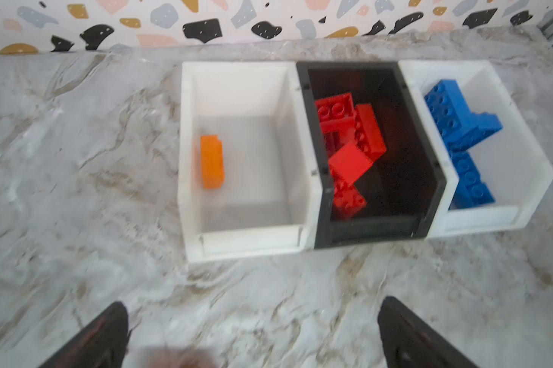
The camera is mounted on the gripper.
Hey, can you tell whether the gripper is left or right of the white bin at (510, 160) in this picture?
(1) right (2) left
2
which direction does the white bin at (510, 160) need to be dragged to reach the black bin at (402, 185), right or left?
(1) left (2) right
1
